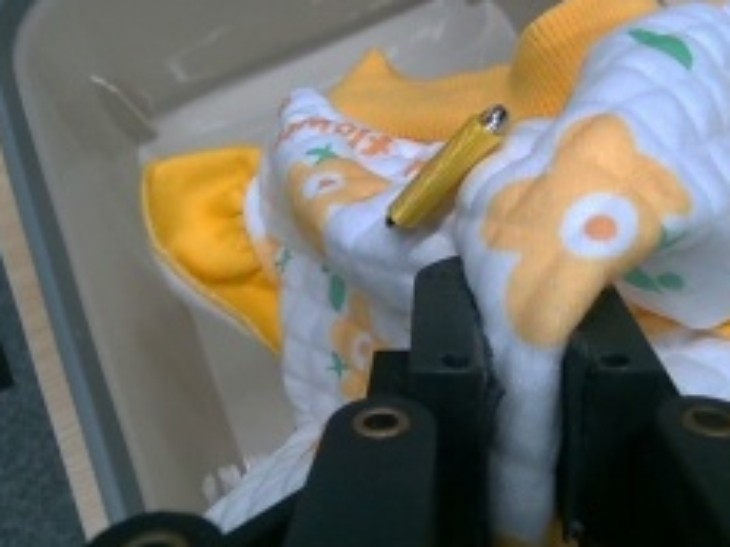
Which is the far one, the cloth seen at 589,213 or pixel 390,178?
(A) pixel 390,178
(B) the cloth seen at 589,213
(A)

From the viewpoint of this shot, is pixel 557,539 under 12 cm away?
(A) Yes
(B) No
(A)

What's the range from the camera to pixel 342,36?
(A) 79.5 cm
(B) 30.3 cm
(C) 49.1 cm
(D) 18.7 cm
(B)

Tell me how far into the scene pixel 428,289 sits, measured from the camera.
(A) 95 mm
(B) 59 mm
(A)

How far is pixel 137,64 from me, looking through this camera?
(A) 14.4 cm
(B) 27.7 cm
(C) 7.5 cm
(B)

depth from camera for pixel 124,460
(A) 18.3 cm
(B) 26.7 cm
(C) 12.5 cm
(A)

